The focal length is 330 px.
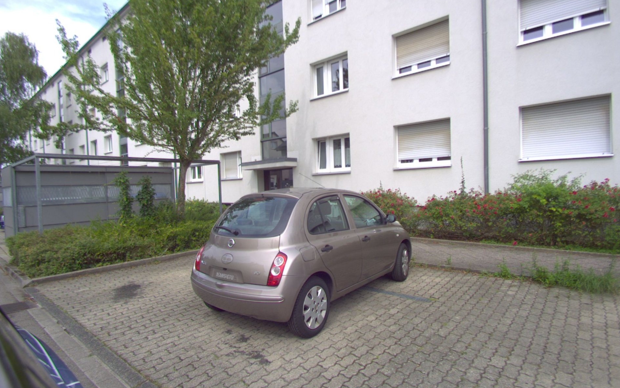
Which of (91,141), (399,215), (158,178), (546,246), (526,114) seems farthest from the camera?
(91,141)

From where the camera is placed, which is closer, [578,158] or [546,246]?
[546,246]

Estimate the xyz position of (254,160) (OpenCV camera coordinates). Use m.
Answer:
(-2.54, -1.48, 14.75)

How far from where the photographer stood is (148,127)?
7713 mm

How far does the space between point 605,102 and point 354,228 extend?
7361mm

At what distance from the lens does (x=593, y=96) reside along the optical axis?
7518mm

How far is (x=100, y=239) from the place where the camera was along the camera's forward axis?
6874mm

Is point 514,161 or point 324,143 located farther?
point 324,143

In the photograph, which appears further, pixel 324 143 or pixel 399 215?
pixel 324 143

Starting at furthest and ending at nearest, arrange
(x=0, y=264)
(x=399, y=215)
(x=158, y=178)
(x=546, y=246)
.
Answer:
1. (x=158, y=178)
2. (x=0, y=264)
3. (x=546, y=246)
4. (x=399, y=215)

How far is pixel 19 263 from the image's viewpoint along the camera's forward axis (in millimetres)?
6353

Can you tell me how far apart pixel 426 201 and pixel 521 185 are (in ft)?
9.91

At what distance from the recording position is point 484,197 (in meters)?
7.94

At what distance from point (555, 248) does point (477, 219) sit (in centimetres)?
150

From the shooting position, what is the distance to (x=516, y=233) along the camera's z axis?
23.4 feet

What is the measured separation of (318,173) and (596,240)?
8.41 meters

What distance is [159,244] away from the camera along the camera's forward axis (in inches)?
298

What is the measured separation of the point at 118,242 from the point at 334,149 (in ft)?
26.0

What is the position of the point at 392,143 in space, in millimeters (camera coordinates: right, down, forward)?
(2629, -1555, 10434)

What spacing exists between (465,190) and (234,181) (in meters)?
10.8

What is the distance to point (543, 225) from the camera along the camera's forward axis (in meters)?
6.81

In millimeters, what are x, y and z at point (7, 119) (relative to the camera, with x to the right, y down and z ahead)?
(-25689, -6116, 27176)

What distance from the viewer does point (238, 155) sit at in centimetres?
1588
